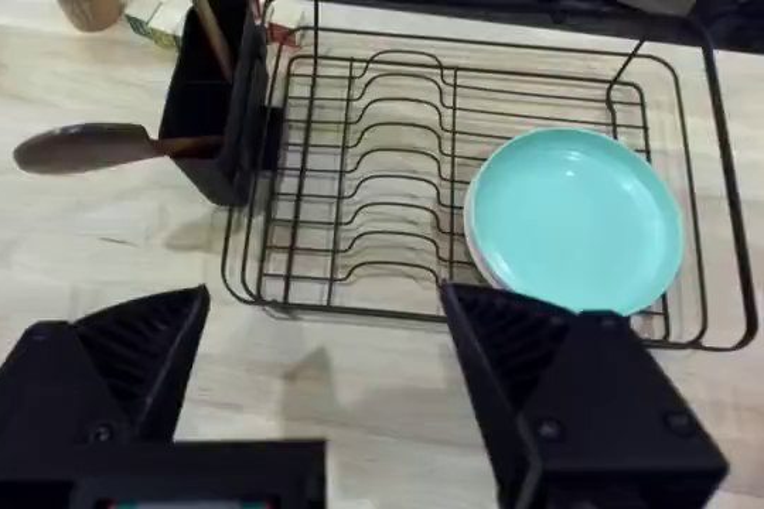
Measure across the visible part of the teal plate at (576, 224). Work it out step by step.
True size ≈ 18.1 cm
Edges: (471, 184), (681, 252)
Size in pixels = √((681 − 471)² + (252 − 184)²) = 221 px
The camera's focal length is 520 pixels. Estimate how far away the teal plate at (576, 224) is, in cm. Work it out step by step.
Distance = focal length × true size ÷ size in pixels = 520 × 18.1 ÷ 221 = 42.6 cm
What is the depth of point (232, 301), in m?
0.483
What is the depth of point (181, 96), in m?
0.423
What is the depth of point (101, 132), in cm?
28.6
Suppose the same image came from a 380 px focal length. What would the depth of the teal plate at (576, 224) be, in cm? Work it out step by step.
Distance = focal length × true size ÷ size in pixels = 380 × 18.1 ÷ 221 = 31.1 cm
